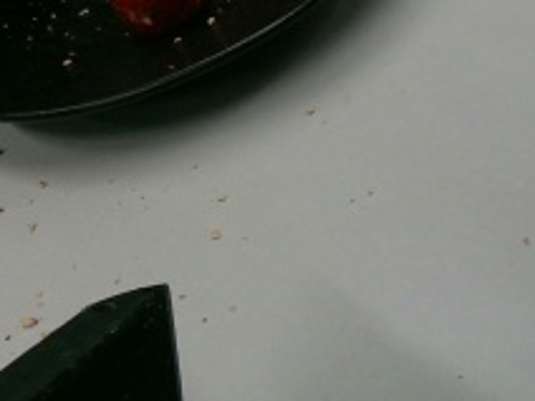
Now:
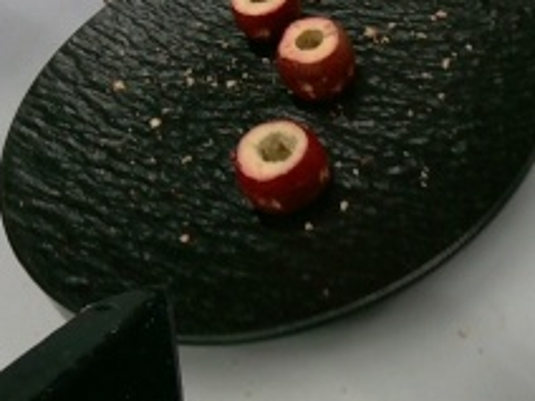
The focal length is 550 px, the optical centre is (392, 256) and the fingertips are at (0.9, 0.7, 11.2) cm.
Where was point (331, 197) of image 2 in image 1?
[201, 18]
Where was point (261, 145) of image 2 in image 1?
out of view
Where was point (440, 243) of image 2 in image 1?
[289, 7]
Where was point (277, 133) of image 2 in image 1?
out of view
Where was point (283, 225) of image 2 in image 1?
[155, 42]
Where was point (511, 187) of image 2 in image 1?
out of view
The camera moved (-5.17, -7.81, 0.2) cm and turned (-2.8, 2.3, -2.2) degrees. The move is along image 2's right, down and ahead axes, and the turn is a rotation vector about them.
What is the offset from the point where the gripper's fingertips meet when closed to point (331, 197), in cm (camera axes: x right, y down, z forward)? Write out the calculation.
In image 1: (201, 18)
Lens distortion: small
Corrected for the turn = (201, 18) rotated by (2.8, -2.3, 2.2) degrees = (181, -26)
Disparity in y = -26 - 197 = -223 px
Pixels from centre = -26 - 256 = -282 px
Depth = (focal length * move down - pixels from centre * move ahead) / disparity = (550 * (-7.81) - (-282) * 0.2) / (-223) = (-4295.5 - (-56.4)) / (-223) = -4239.1 / (-223) = 19.0 cm
Right of the camera = (x - centre x) * depth / focal length = (331 - 392) * 19.0 / 550 = -2.1 cm
Down from the camera = (y - centre y) * depth / focal length = (197 - 256) * 19.0 / 550 = -2.0 cm
Offset = (right, down, depth) - fingertips = (-2.1, -2.0, 19.0) - (0.9, 0.7, 11.2) = (-3.0, -2.7, 7.8) cm
Is that point where the fingertips would close? no
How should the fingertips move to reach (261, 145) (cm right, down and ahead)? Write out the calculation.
In image 1: out of view, so can't triangulate
Estimated depth ~ 18.2 cm
Right of the camera = (x - centre x) * depth / focal length = (261 - 392) * 18.2 / 550 = -4.3 cm
Down from the camera = (y - centre y) * depth / focal length = (145 - 256) * 18.2 / 550 = -3.7 cm
Offset = (right, down, depth) - fingertips = (-4.3, -3.7, 18.2) - (0.9, 0.7, 11.2) = (-5.2, -4.4, 7.0) cm
Is that point where the fingertips would close? no
